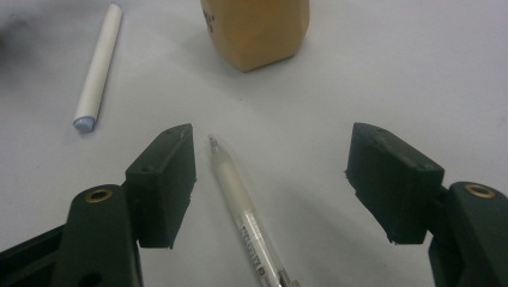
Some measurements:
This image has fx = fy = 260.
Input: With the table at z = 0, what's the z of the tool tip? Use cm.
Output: 3.3
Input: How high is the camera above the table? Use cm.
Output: 13.2
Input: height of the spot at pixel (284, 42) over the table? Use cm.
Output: 1.9
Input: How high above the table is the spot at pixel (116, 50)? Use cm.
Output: 0.0
